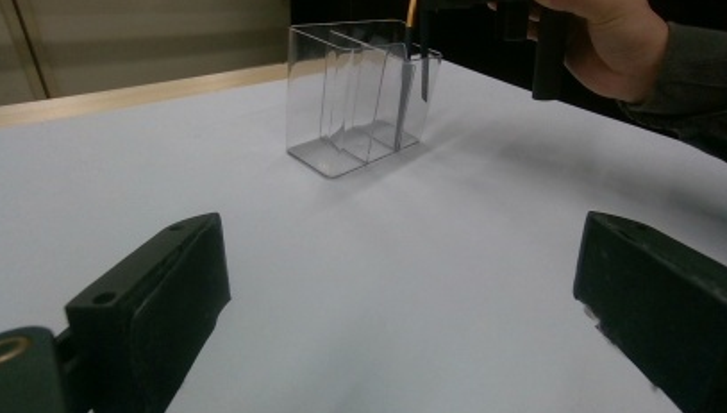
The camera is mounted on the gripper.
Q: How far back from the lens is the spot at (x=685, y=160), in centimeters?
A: 44.3 cm.
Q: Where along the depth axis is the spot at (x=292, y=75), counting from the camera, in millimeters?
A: 291 mm.
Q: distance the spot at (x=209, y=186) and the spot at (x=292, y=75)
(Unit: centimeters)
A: 10.2 cm.
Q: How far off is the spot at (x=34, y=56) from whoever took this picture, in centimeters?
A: 114.2 cm.
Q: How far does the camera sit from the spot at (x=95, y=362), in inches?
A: 2.3 in.
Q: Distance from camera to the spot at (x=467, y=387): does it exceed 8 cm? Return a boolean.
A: True
